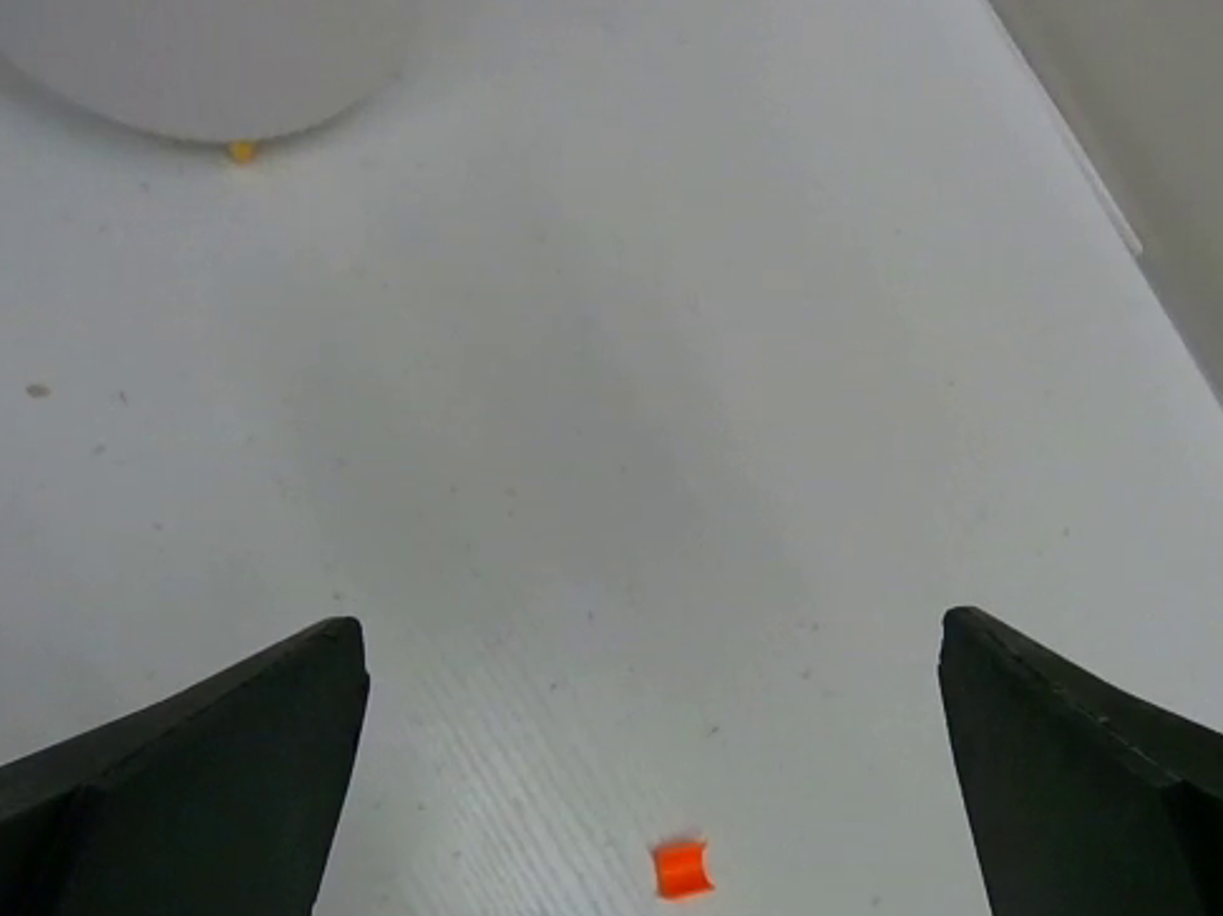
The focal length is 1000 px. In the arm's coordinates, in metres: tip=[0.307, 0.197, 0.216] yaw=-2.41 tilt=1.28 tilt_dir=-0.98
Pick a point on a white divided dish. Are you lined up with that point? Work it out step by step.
White divided dish: pixel (187, 54)
Spot straight below the gripper: (416, 772)
Gap right in the image ≈ -0.095 m
Gap up in the image ≈ 0.186 m
Image right, in the arm's axes = (cos(yaw), sin(yaw)) = (cos(-2.41), sin(-2.41)) = (-0.744, -0.668)
Image up, in the arm's axes = (-sin(yaw), cos(yaw)) = (0.668, -0.744)
Move = gap right × image right + gap up × image up = -0.095 × (-0.744, -0.668) + 0.186 × (0.668, -0.744) = (0.195, -0.075) m
Target = tip + move = (0.307, 0.197) + (0.195, -0.075) = (0.502, 0.122) m
Distance to move = √(0.195² + (-0.075)²) = 0.209 m
Lined up (within 0.02 m)? 0.209 ≥ 0.02, so no
